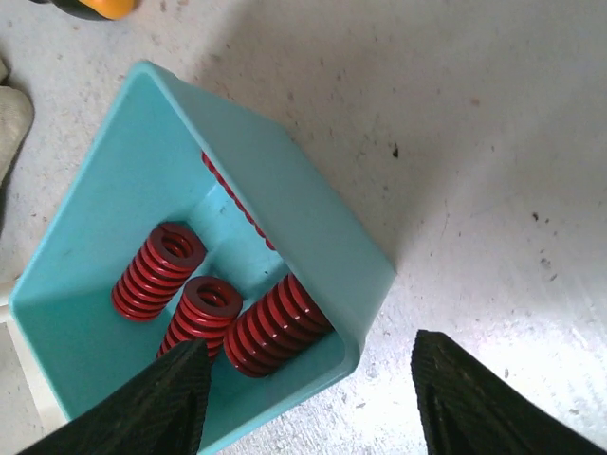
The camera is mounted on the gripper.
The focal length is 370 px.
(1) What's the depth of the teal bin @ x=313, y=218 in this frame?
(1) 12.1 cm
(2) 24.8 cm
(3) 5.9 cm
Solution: 1
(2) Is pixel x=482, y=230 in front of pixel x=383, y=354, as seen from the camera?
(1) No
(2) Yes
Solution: 2
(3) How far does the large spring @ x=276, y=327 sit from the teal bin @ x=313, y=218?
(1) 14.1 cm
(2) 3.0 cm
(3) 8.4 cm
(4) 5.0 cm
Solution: 4
